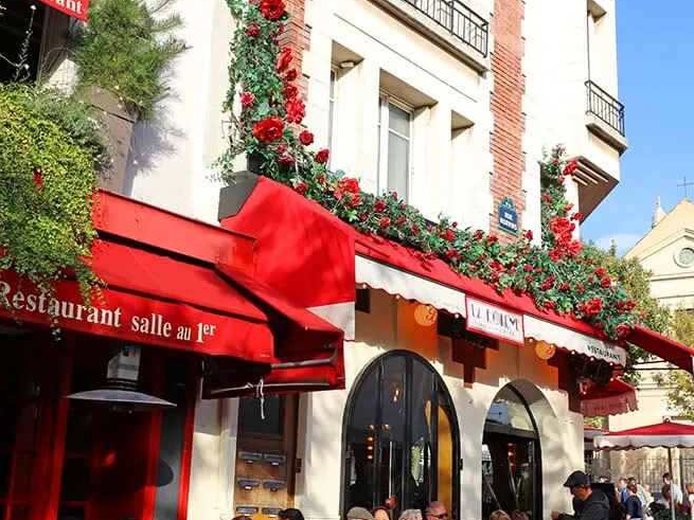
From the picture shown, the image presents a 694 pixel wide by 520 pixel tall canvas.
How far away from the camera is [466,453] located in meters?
11.1

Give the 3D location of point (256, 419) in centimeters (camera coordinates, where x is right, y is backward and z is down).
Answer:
(-93, -880, 166)

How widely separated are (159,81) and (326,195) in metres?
2.12

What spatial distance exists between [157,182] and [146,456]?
256 centimetres

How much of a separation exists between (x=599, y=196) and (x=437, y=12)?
5376mm

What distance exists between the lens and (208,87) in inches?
352

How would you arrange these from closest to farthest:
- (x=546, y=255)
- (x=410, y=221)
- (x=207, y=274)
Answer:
(x=207, y=274)
(x=410, y=221)
(x=546, y=255)

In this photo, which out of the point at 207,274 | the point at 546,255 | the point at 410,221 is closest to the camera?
the point at 207,274

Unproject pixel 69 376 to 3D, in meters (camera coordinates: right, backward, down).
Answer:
(-2.35, -7.35, 1.00)

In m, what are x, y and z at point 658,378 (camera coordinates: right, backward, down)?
(14.70, -39.14, 5.58)

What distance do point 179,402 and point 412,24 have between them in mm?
6082

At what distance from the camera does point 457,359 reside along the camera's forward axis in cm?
1133

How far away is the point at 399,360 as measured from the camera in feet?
34.5

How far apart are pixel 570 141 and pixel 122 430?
917cm

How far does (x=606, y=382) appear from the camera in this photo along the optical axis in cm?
1393

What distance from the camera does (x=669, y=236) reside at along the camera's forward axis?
4714 centimetres

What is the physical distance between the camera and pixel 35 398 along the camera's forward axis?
7463 mm

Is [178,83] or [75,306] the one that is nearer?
[75,306]

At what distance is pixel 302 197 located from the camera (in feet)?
27.8

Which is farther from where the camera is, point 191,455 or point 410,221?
point 410,221

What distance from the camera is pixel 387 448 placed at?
1014cm

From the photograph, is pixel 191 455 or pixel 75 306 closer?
pixel 75 306

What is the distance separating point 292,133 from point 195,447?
335 cm
